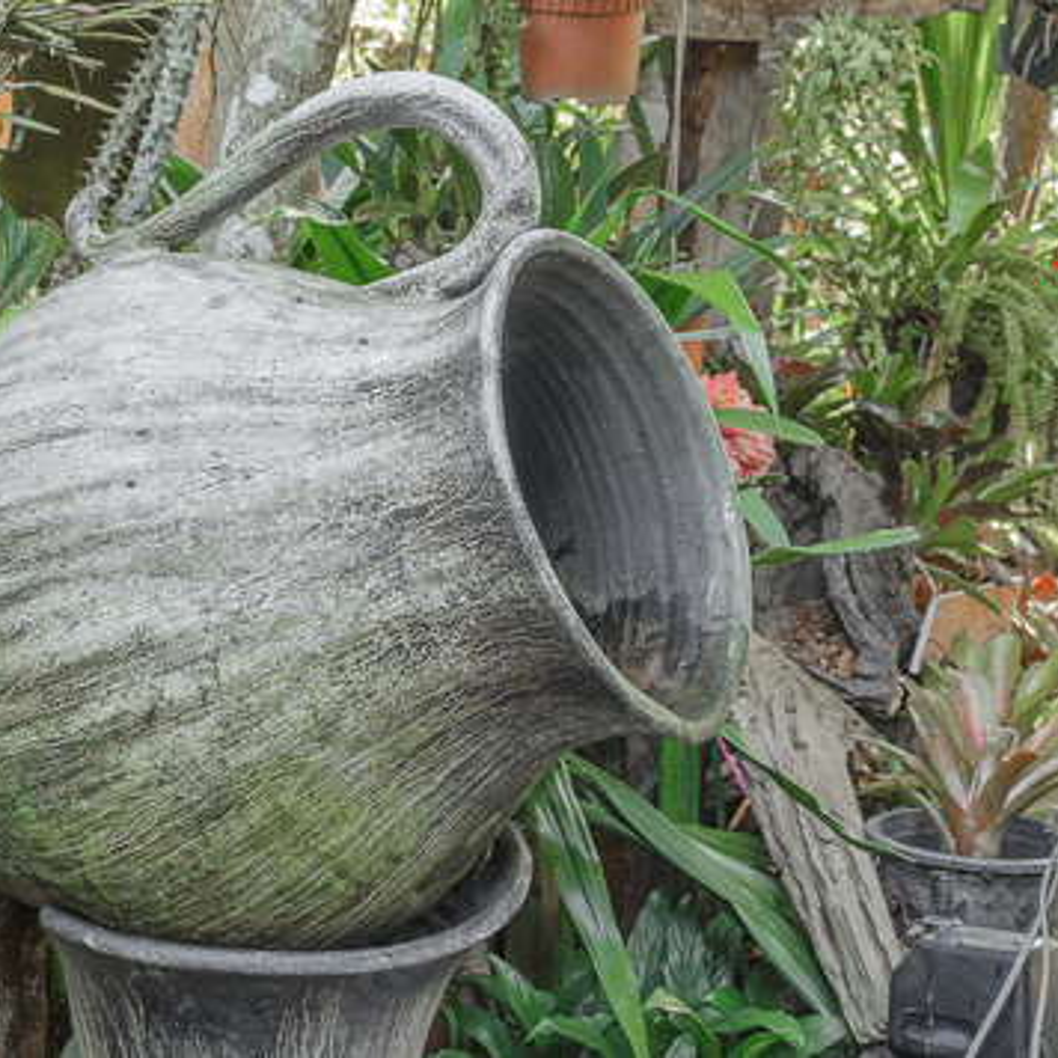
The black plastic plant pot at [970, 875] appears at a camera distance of 74.3 inches.
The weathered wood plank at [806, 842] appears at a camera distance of 70.7 inches.
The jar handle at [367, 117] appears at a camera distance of 45.3 inches.
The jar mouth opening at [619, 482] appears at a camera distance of 46.7 inches.
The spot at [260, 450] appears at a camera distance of 40.9 inches.
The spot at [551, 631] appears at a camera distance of 39.6 inches.
